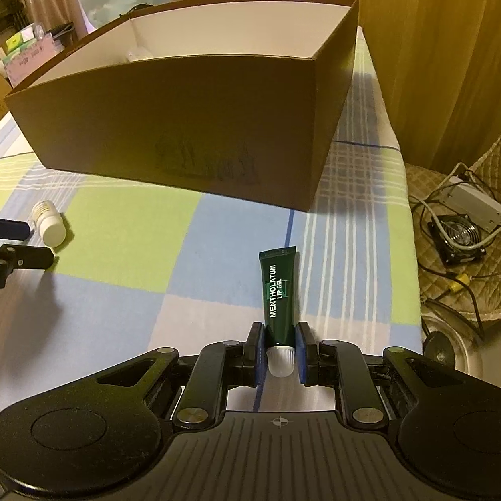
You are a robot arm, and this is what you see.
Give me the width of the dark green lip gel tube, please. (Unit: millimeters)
15 mm
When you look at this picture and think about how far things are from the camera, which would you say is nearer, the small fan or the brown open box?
the brown open box
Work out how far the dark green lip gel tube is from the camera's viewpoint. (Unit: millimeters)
171 mm
